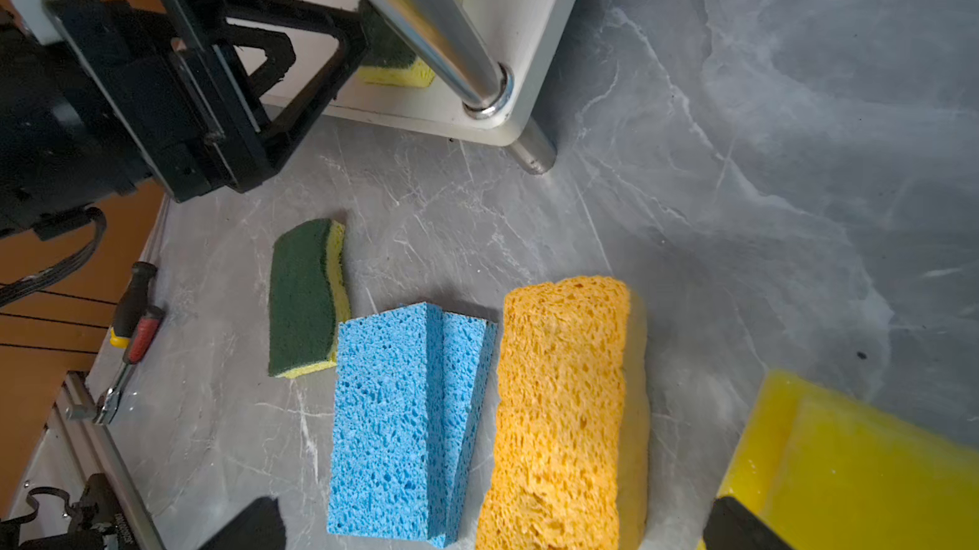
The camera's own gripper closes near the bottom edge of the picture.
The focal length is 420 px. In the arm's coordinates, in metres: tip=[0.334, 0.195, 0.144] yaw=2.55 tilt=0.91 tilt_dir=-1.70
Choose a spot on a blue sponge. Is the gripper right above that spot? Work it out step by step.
Blue sponge: at (386, 456)
Going straight down, the gripper lands at: (589, 484)
Error right in the image ≈ -0.132 m
Error up in the image ≈ 0.004 m
Image right, in the arm's axes = (cos(yaw), sin(yaw)) = (cos(2.55), sin(2.55)) = (-0.830, 0.558)
Image up, in the arm's axes = (-sin(yaw), cos(yaw)) = (-0.558, -0.830)
Move = error right × image right + error up × image up = -0.132 × (-0.830, 0.558) + 0.004 × (-0.558, -0.830) = (0.107, -0.077) m
Target = tip + move = (0.334, 0.195) + (0.107, -0.077) = (0.441, 0.118) m
Length of the move = √(0.107² + (-0.077)²) = 0.132 m
Lined up (within 0.02 m)? 0.132 ≥ 0.02, so no
